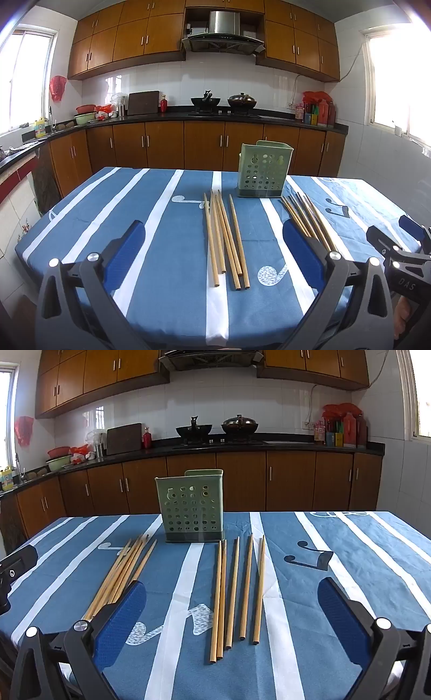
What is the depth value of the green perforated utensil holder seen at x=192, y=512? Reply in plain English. In this image, the depth of the green perforated utensil holder seen at x=192, y=512 is roughly 0.417m.
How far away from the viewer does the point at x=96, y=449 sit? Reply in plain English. The point at x=96, y=449 sits 1.902m from the camera.
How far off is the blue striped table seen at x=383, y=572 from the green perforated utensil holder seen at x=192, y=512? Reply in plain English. From the green perforated utensil holder seen at x=192, y=512 to the blue striped table seen at x=383, y=572 it is 0.396m.
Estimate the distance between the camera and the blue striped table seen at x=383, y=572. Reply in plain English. The depth of the blue striped table seen at x=383, y=572 is 0.278m.
